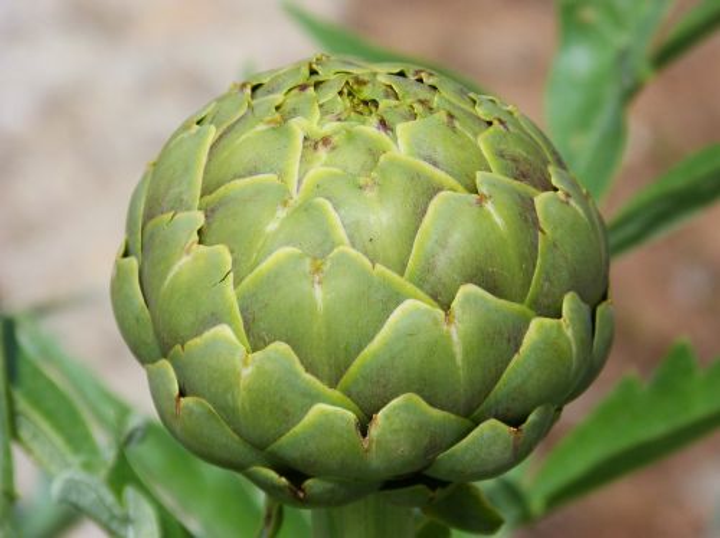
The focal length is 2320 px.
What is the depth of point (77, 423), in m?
0.584
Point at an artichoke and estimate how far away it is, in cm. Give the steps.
Pixel: (362, 284)
Endpoints: (115, 266), (608, 301)
Size in pixels = √((608 − 115)² + (301 − 266)²) = 494 px
Real size ≈ 10.3 cm
Depth = focal length × real size ÷ size in pixels = 2320 × 10.3 ÷ 494 = 48.4 cm
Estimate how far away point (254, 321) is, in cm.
47.8
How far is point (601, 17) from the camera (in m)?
0.693
